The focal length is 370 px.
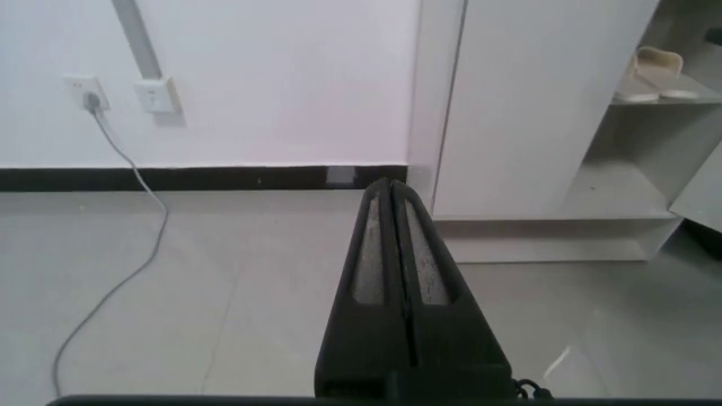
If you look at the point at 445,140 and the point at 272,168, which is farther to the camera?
the point at 272,168

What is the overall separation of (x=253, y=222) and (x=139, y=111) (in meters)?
0.375

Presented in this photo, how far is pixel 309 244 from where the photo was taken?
877 mm

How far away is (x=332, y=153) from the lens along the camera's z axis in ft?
3.154

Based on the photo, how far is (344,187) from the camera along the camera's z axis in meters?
1.019

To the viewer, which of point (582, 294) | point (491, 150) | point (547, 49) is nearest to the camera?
point (547, 49)

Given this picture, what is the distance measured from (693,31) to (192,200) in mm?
1170

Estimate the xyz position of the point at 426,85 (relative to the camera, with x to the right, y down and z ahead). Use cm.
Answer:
(12.7, -23.0, 68.4)

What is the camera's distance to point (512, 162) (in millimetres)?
655

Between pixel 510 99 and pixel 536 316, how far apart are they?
44.6 cm

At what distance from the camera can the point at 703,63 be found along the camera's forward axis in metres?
0.683

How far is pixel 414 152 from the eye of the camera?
85.9 centimetres

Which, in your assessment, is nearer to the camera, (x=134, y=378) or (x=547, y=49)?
(x=547, y=49)

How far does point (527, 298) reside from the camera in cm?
78.0

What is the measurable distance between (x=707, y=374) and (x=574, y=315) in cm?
22.7

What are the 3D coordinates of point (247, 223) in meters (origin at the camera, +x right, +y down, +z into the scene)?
(-0.279, 0.038, 0.923)

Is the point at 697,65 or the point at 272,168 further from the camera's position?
the point at 272,168

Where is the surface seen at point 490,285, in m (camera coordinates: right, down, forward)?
(0.287, 0.169, 0.802)

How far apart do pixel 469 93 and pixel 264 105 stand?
1.656 ft

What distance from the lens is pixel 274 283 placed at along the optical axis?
2.608ft

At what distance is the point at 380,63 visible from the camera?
81.9 centimetres

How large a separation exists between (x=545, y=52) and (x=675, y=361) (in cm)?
62.6

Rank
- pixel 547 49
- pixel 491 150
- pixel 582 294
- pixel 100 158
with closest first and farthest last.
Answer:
pixel 547 49 → pixel 491 150 → pixel 582 294 → pixel 100 158
